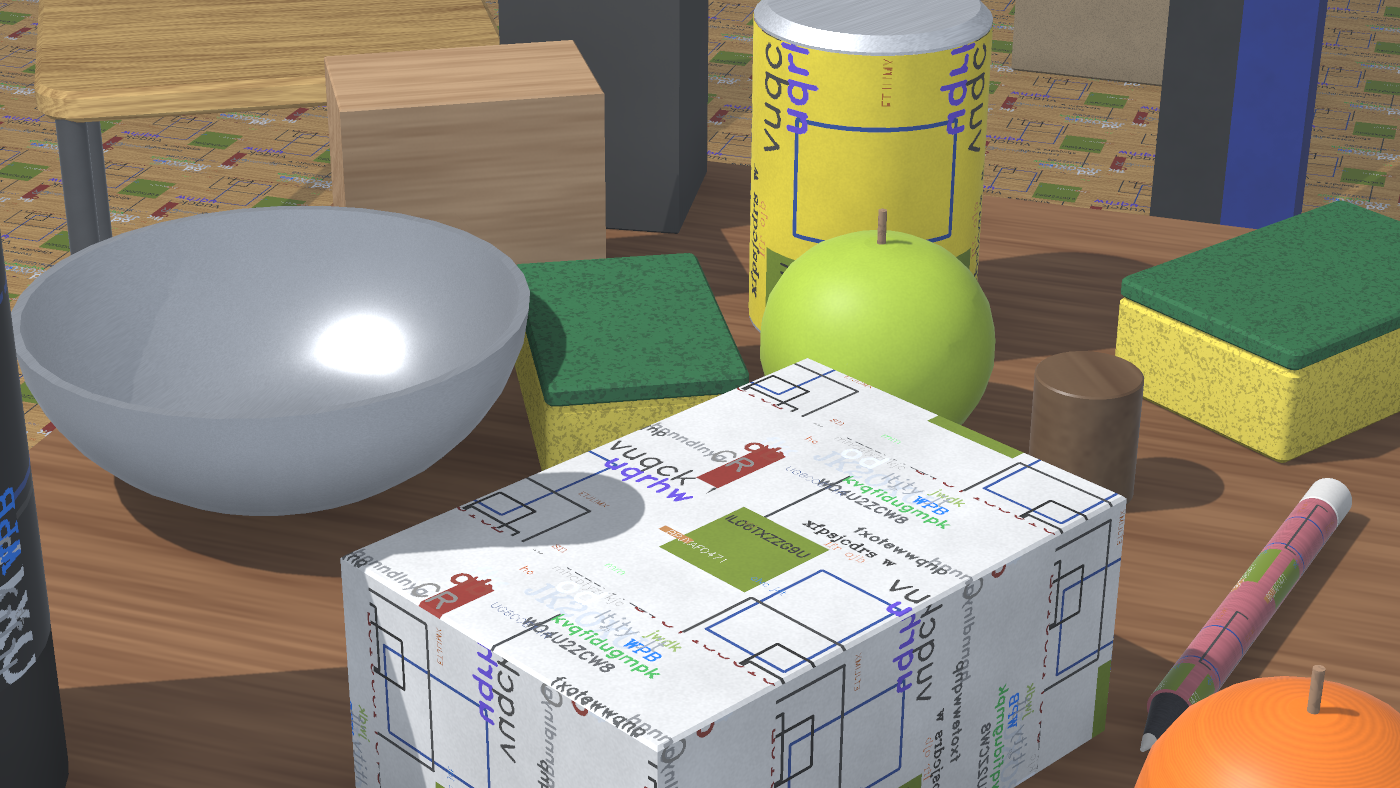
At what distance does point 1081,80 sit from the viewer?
3670mm

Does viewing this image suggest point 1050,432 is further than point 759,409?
Yes

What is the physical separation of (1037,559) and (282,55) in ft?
6.13

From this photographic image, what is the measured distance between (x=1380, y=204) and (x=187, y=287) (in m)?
2.70

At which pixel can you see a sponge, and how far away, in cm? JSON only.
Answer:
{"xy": [1274, 330], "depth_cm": 72.5}

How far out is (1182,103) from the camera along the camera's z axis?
3004 mm

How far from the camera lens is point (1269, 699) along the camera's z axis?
50.4 cm

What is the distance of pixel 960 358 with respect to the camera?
2.302ft

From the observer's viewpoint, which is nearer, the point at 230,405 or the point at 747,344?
the point at 230,405

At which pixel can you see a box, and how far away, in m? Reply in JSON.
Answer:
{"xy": [744, 609], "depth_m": 0.528}

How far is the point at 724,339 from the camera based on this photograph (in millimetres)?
720

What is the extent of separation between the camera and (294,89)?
227.4cm

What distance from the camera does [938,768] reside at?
55.5cm

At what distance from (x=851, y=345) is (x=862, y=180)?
0.254 ft

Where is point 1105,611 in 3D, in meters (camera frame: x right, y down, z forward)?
(0.096, 0.051, 0.584)

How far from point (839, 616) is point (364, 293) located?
0.29m

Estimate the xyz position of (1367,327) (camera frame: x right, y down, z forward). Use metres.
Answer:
(0.196, -0.020, 0.729)

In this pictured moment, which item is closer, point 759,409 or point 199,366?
point 759,409

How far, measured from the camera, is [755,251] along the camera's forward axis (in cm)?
79.1
